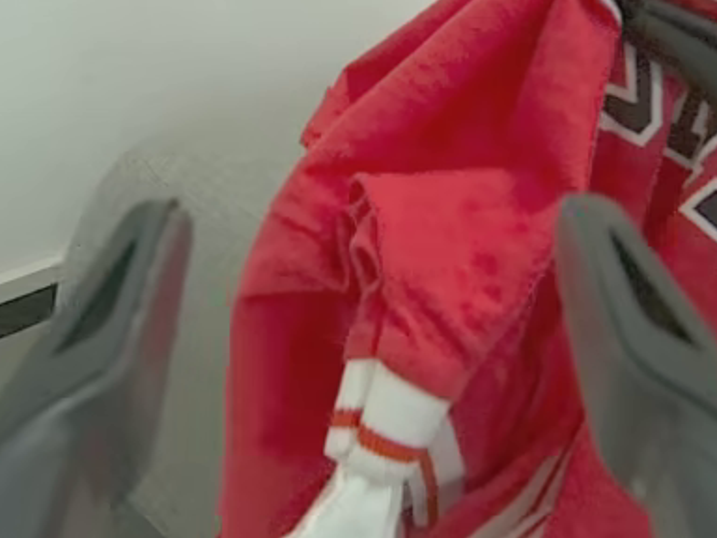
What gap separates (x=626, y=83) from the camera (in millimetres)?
204

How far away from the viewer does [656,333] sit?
86mm

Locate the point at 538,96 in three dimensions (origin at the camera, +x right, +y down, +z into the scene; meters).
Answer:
(0.038, -0.037, 0.190)

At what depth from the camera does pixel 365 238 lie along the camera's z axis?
192 millimetres

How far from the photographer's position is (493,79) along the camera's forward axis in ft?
0.640

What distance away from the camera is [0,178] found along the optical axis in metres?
0.798

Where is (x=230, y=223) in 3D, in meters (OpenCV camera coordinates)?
(-0.078, -0.029, 0.558)

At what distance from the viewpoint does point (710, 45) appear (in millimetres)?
190

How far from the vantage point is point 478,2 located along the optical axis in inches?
7.52

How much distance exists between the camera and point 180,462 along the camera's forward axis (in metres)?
0.559

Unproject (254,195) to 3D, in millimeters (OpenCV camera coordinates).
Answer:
(-64, -47, 567)

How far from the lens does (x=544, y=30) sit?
188 millimetres
